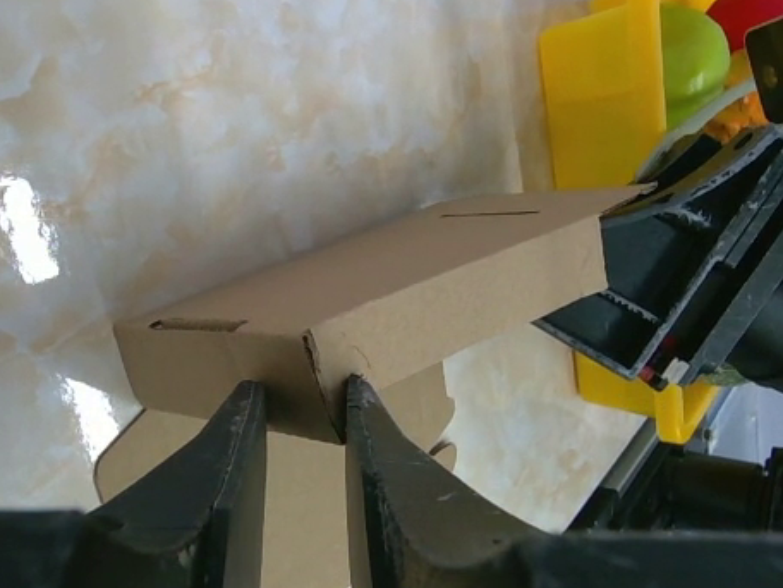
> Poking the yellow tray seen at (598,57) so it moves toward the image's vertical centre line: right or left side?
right
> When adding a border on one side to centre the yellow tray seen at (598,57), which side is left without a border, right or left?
left
